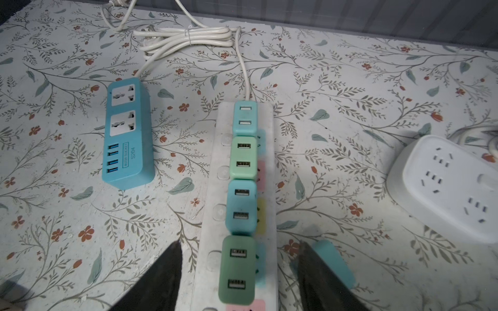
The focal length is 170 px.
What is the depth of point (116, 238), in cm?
20.7
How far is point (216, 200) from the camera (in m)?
0.192
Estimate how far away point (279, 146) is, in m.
0.253
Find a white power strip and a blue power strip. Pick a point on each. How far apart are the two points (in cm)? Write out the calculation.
White power strip: at (441, 183), depth: about 19.3 cm
Blue power strip: at (128, 172), depth: about 20.9 cm
Gap across the image: about 35.7 cm
Depth gap = 20.9 - 19.3 = 1.6 cm
Distance = sqrt(gap across the image^2 + depth gap^2) = sqrt(35.7^2 + 1.6^2) = 35.7 cm
